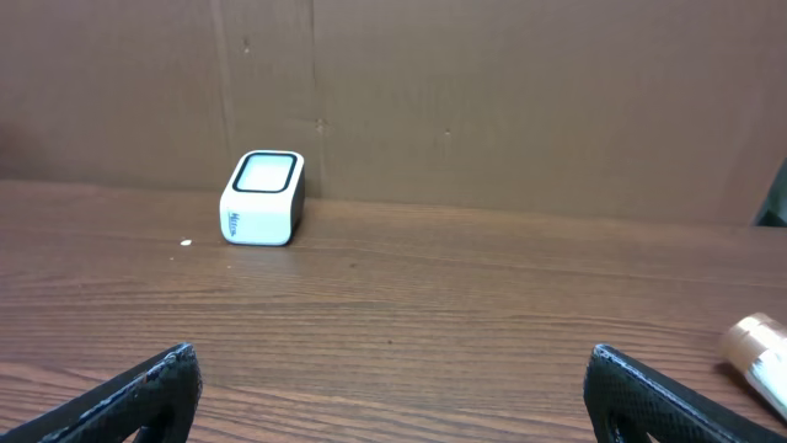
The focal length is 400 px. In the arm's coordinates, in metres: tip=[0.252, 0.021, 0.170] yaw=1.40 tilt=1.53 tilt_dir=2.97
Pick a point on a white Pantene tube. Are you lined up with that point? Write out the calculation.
White Pantene tube: pixel (755, 339)
Spot straight below the gripper: below the image
Gap right in the image ≈ 0.291 m
Gap up in the image ≈ 0.169 m
Image right, in the arm's axes = (cos(yaw), sin(yaw)) = (cos(1.40), sin(1.40)) = (0.170, 0.985)
Image up, in the arm's axes = (-sin(yaw), cos(yaw)) = (-0.985, 0.170)
Move = gap right · image right + gap up · image up = 0.291 · (0.170, 0.985) + 0.169 · (-0.985, 0.170) = (-0.117, 0.315) m
Target = tip + move = (0.252, 0.021) + (-0.117, 0.315) = (0.135, 0.336) m
Distance to move = √((-0.117)² + 0.315²) = 0.336 m
Lined up (within 0.02 m)? 0.336 ≥ 0.02, so no
